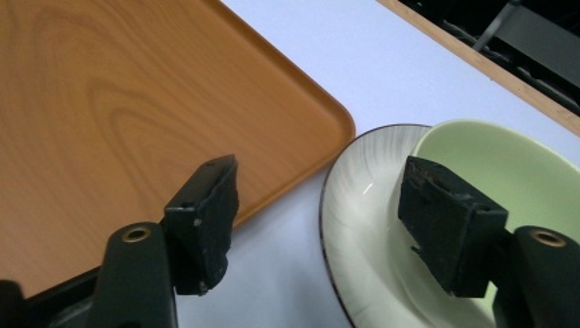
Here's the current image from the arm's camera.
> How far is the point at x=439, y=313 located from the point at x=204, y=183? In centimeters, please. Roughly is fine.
Around 15 centimeters
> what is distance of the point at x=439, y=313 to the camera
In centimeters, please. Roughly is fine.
Around 15 centimeters
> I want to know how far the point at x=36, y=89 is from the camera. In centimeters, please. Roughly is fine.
Around 20 centimeters
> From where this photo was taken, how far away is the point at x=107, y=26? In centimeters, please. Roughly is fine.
Around 25 centimeters
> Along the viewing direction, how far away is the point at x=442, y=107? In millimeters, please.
Around 298 millimeters
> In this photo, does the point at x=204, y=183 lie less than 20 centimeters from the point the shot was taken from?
Yep
